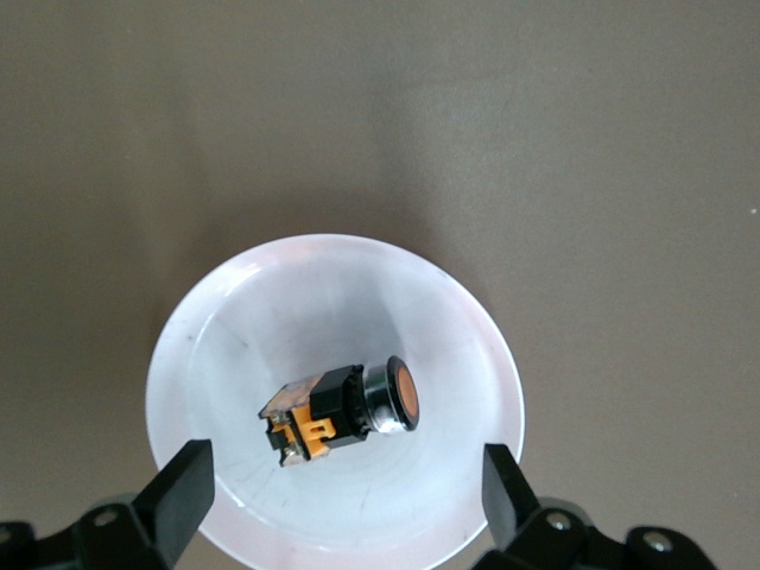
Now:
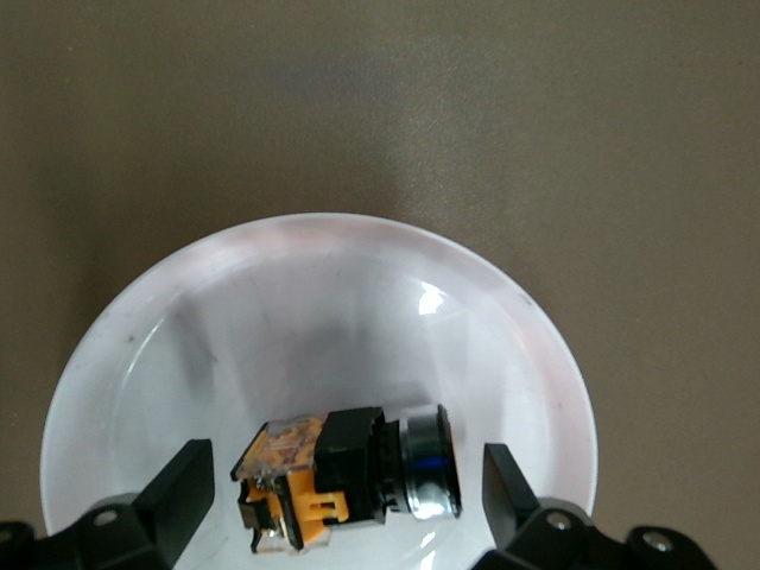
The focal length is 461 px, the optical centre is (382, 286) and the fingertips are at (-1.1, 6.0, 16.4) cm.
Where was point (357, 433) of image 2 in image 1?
[337, 381]
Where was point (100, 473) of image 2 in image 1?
[184, 429]
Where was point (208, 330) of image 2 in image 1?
[238, 326]
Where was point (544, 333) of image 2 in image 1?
[468, 300]
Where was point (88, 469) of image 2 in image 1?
[177, 427]
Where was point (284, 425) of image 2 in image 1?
[297, 384]
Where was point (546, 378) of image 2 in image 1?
[479, 331]
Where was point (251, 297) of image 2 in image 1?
[262, 299]
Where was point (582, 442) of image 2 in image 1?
[510, 374]
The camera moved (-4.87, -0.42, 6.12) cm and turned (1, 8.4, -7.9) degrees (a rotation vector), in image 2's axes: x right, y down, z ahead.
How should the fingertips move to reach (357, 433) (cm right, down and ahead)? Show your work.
Same point in image 1: (337, 381)
Lens distortion: small
Corrected for the turn = (337, 381) rotated by (-1, -8.4, 7.9) degrees = (253, 380)
Disparity in x = 253 - 357 = -104 px
Pixels from centre = 253 - 382 = -129 px
Depth = (focal length * move right - pixels from centre * move ahead) / disparity = (461 * (-4.87) - (-129) * 6.12) / (-104) = (-2245.07 - (-789.48)) / (-104) = -1455.59 / (-104) = 14.0 cm
Right of the camera = (x - centre x) * depth / focal length = (357 - 382) * 14.0 / 461 = -0.8 cm
Down from the camera = (y - centre y) * depth / focal length = (433 - 286) * 14.0 / 461 = 4.5 cm
Offset = (right, down, depth) - fingertips = (-0.8, 4.5, 14.0) - (-1.1, 6.0, 16.4) = (0.3, -1.5, -2.4) cm
Between the fingers? maybe
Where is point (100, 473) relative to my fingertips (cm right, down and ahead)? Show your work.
Same point in image 1: (184, 429)
Lens distortion: small
Corrected for the turn = (184, 429) rotated by (-1, -8.4, 7.9) degrees = (76, 414)
Disparity in y = 414 - 473 = -59 px
Pixels from centre = 414 - 286 = 128 px
Depth = (focal length * move down - pixels from centre * move ahead) / disparity = (461 * (-0.42) - 128 * 6.12) / (-59) = (-193.62 - 783.36) / (-59) = -976.98 / (-59) = 16.6 cm
Right of the camera ~ -10.3 cm
Down from the camera ~ 6.8 cm
Offset = (right, down, depth) - fingertips = (-10.3, 6.8, 16.6) - (-1.1, 6.0, 16.4) = (-9.2, 0.8, 0.2) cm
Between the fingers? no
